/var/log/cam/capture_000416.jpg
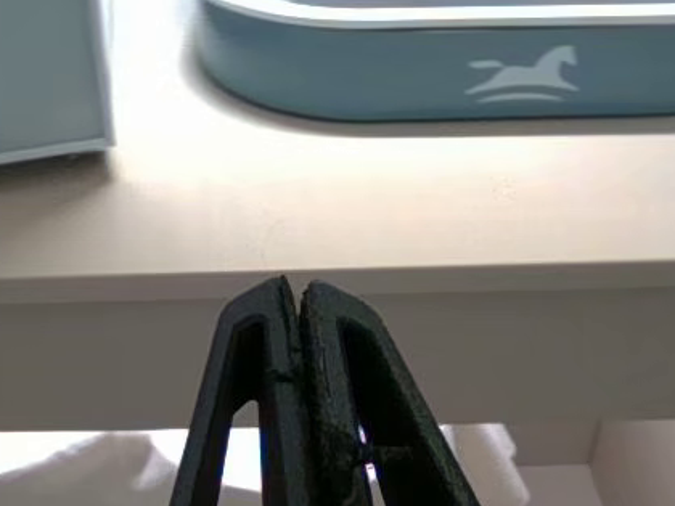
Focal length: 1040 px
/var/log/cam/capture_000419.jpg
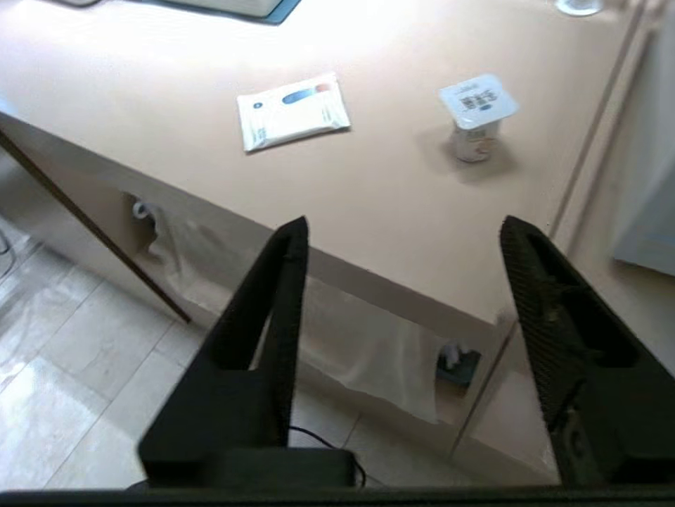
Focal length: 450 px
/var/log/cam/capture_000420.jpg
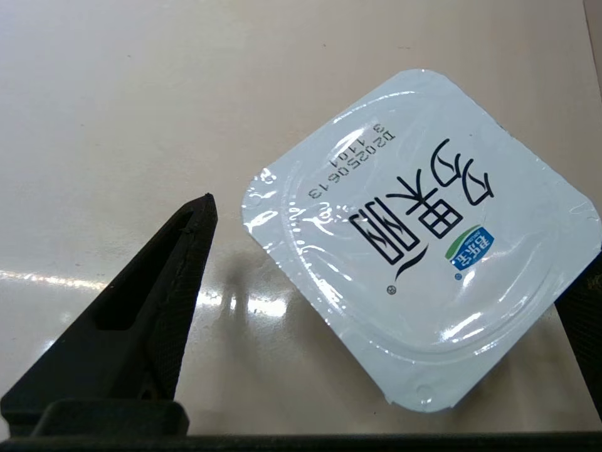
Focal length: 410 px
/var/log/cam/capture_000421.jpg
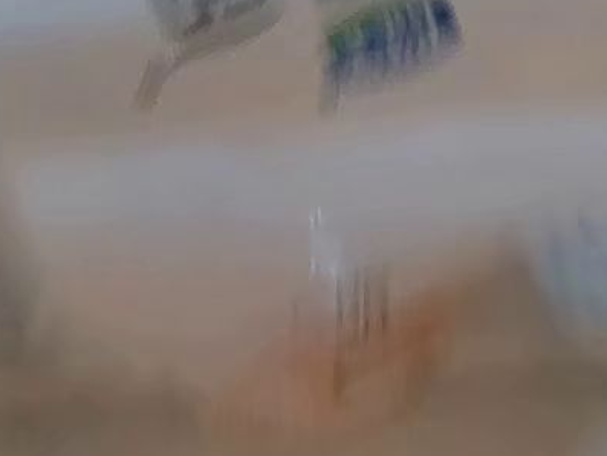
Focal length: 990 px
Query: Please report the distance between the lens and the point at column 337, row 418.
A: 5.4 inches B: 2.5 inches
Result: A: 5.4 inches
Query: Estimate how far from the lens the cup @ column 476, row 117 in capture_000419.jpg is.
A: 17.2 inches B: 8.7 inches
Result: A: 17.2 inches
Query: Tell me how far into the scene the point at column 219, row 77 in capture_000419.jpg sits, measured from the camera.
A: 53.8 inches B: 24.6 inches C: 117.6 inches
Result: B: 24.6 inches
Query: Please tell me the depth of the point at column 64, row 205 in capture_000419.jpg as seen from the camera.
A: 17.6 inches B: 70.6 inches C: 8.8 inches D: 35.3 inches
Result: D: 35.3 inches
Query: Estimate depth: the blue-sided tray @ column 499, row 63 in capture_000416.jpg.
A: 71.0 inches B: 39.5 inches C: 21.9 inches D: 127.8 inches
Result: C: 21.9 inches
